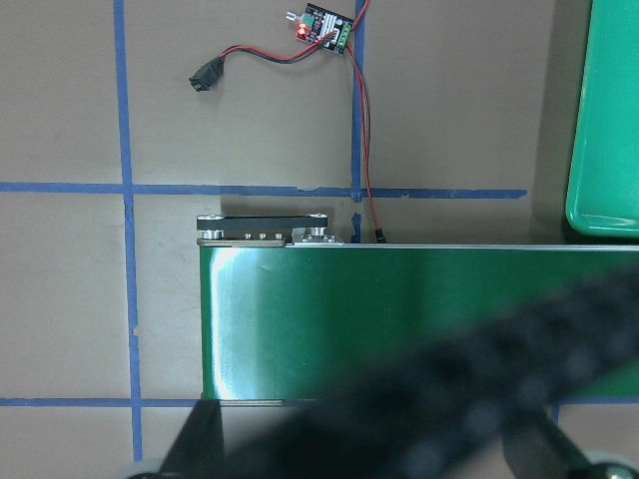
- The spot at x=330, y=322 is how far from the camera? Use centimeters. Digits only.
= 43.5
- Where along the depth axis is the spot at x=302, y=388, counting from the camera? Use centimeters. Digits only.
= 44.2
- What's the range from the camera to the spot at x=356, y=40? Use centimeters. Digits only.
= 47.1
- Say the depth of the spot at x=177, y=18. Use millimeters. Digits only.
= 463
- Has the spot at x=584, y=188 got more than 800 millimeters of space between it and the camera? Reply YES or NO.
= NO
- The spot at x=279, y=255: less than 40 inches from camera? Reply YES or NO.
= YES
